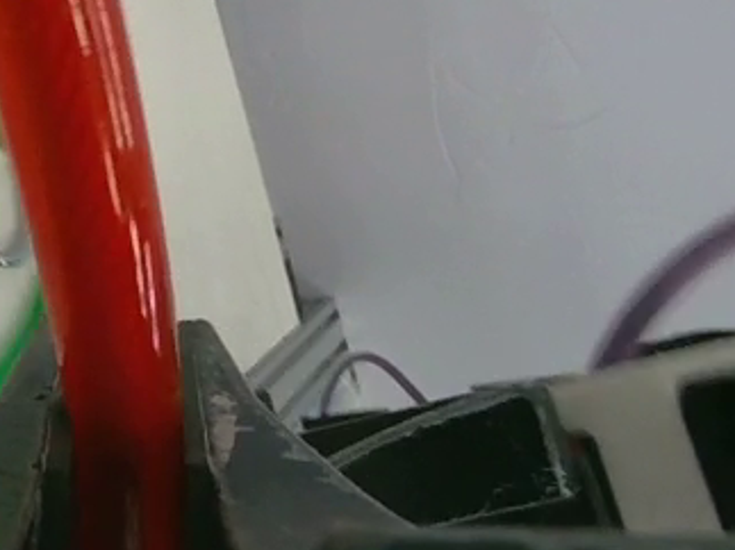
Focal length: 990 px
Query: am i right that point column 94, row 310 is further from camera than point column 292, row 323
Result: No
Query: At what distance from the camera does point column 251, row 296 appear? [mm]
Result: 768mm
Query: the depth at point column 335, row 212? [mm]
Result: 904mm
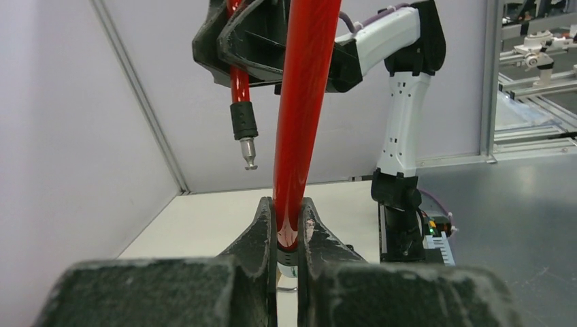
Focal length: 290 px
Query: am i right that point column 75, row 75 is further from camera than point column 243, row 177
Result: No
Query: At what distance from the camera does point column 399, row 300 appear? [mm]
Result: 32mm
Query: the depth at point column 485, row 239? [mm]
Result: 571mm
